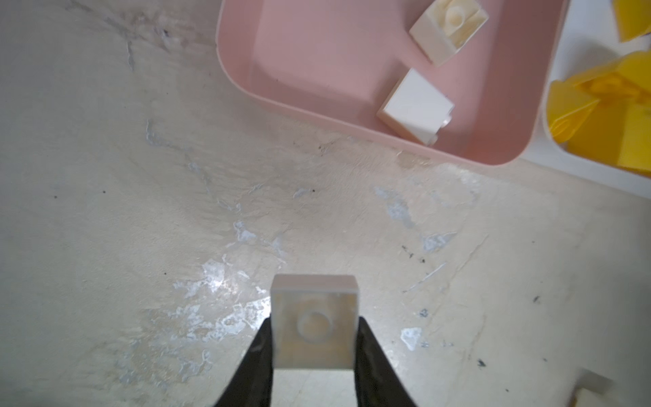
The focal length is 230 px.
1. Tell me how far it is between the spot at pixel <551, 102> and the cream cube located at <314, 327>. A rough figure will do.
20 centimetres
2. Please tell me the depth of the spot at pixel <185, 259> as seen from the camera. A rough figure will do.
16 centimetres
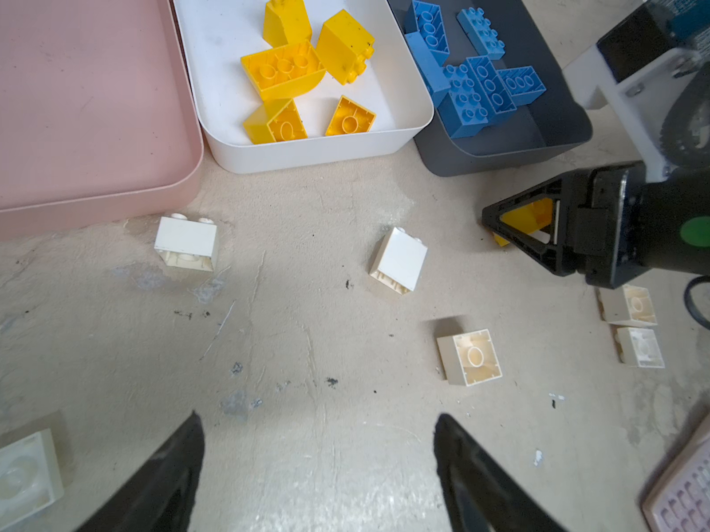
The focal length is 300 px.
3. Tell me how far it is between the yellow brick located at <529, 217> and the spot at pixel <183, 345>. A rough figure will do.
28 centimetres
4. Please tell me the depth of the spot at pixel <45, 375> as seen from the camera. A rough figure will do.
14 centimetres
